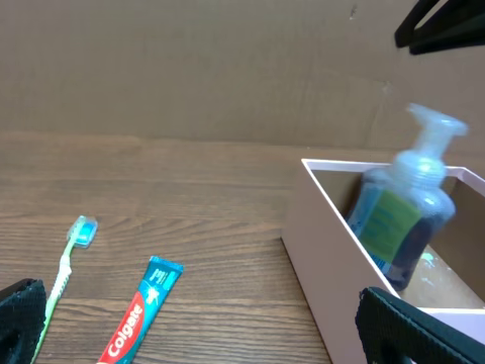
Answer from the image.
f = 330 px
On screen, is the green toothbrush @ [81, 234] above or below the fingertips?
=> above
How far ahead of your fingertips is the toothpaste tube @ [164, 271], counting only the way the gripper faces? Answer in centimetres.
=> 17.5 cm
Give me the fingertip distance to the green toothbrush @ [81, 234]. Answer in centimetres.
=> 28.8 cm
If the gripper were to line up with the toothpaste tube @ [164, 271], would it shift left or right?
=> left
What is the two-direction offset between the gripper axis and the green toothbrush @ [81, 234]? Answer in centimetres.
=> left by 12.8 cm / down by 13.2 cm
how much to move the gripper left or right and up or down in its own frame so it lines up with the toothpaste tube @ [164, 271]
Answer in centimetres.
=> left by 3.4 cm / down by 14.2 cm
